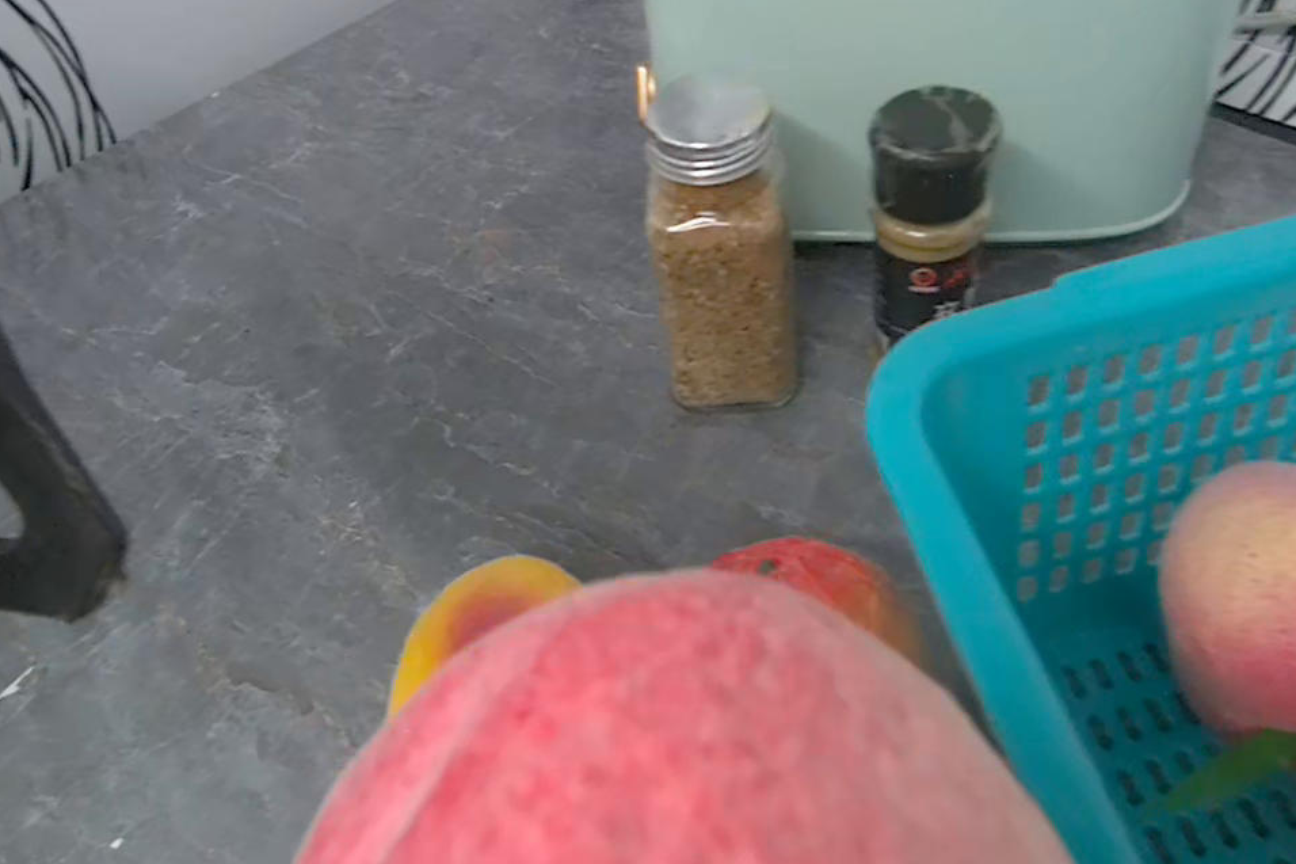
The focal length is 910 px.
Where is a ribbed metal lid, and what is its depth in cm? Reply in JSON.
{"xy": [706, 117], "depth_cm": 29.3}
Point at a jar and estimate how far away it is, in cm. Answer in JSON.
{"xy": [716, 224], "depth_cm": 30.2}
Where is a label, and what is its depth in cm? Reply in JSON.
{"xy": [923, 292], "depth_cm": 31.7}
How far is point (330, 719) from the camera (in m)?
0.302
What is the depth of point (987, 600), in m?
0.184
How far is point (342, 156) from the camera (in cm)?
52.3
